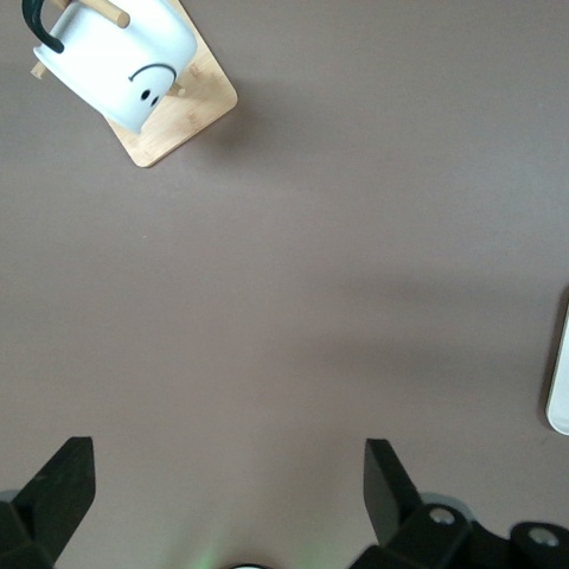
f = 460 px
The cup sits 27.5 centimeters from the gripper's fingertips.
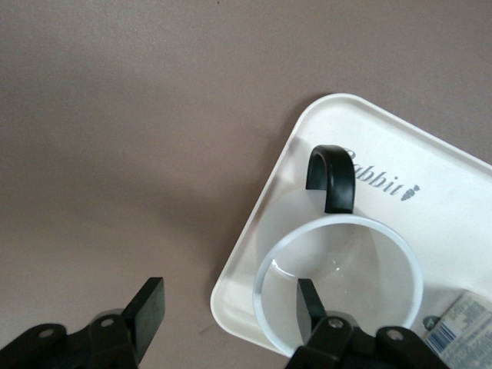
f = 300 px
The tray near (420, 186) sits 18.0 centimeters from the gripper's fingertips.
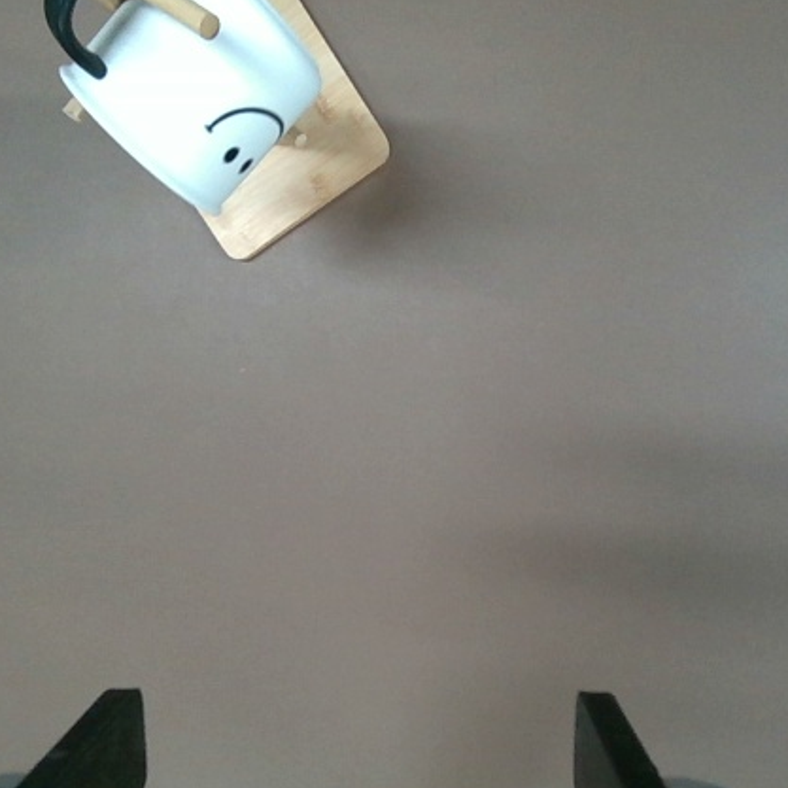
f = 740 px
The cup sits 26.7 centimeters from the gripper's fingertips.
